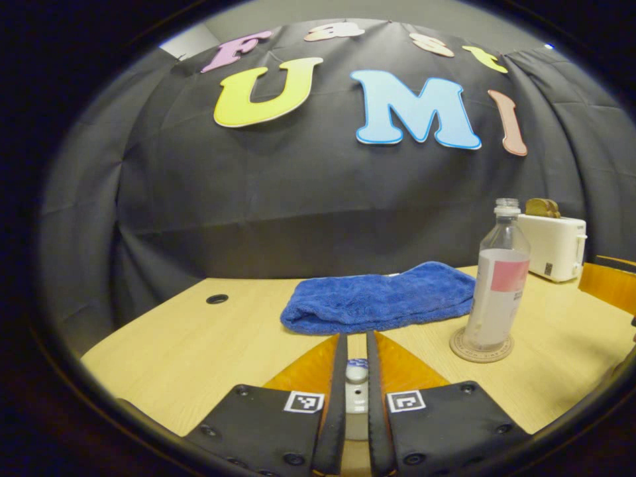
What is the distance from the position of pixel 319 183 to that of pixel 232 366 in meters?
0.47

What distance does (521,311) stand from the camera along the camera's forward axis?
215 mm

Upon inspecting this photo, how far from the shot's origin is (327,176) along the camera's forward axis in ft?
1.69

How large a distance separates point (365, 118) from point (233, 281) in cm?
65.1

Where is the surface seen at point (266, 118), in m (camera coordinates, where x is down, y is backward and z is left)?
(-0.383, -0.507, 0.163)

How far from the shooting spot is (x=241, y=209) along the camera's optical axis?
552 mm

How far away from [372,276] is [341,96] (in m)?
0.56

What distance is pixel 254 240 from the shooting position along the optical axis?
565 mm

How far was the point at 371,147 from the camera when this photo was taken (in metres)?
0.49

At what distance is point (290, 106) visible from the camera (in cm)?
49.4

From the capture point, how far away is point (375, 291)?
0.36 meters

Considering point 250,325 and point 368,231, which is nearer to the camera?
point 250,325

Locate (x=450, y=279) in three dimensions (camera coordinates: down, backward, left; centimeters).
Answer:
(8.9, -34.0, -24.9)

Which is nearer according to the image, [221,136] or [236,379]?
[236,379]

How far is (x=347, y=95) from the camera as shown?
0.48 metres

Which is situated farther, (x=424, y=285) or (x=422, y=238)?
(x=422, y=238)

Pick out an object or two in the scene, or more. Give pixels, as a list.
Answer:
- lid knob (356, 371)

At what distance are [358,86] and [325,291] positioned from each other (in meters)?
0.64
